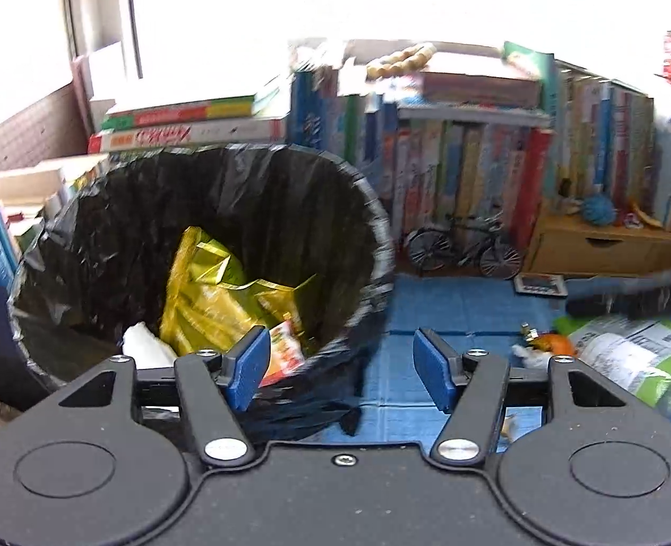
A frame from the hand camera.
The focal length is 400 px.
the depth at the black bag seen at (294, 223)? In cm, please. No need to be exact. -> 35 centimeters
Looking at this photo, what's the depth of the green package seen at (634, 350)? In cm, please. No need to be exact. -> 36 centimeters
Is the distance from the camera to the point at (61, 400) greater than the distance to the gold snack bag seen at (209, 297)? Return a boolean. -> false
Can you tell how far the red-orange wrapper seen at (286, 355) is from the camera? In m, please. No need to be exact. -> 0.30 meters
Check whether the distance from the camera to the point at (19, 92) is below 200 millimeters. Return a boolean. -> false
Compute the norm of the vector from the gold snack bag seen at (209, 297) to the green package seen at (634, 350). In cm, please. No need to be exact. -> 46 centimeters
